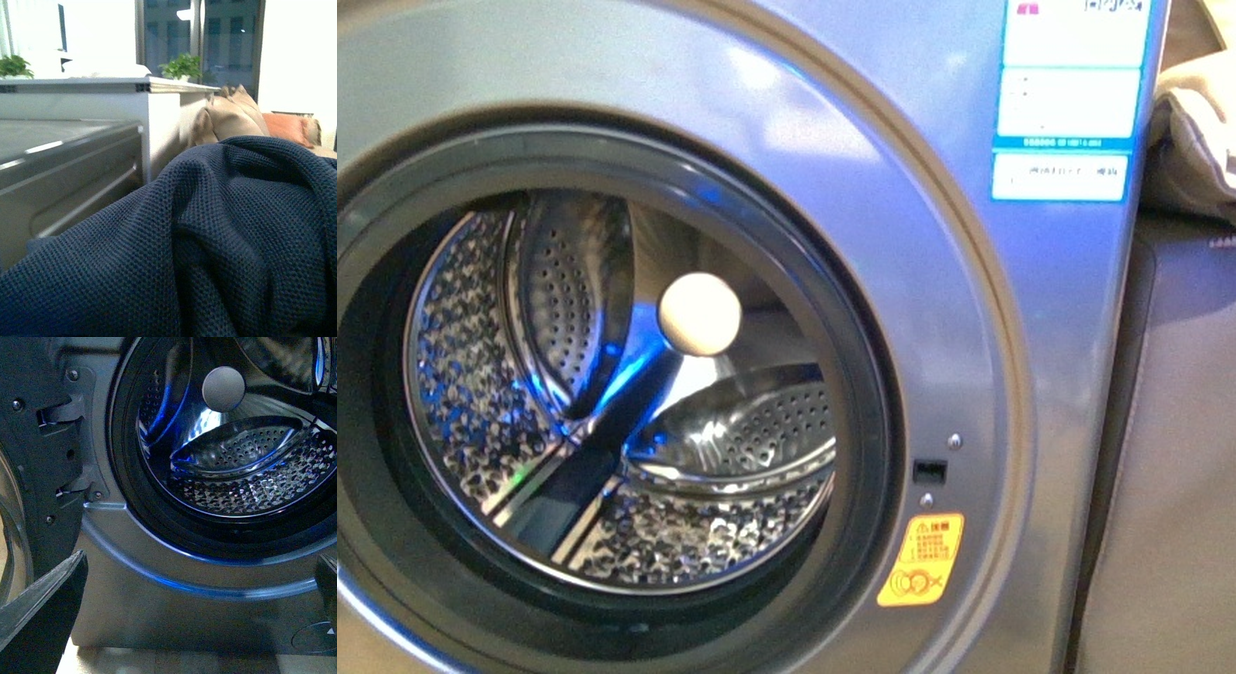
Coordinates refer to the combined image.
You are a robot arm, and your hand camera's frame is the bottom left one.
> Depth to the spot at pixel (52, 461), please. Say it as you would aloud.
Twenty-nine centimetres.
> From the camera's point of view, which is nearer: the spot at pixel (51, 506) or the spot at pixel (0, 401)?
The spot at pixel (0, 401).
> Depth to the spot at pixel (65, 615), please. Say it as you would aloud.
Eight centimetres.
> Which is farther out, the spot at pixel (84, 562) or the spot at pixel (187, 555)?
The spot at pixel (187, 555).
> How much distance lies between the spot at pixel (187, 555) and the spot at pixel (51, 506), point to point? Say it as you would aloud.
Twenty-three centimetres.
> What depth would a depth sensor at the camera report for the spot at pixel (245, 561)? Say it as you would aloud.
Forty-six centimetres.
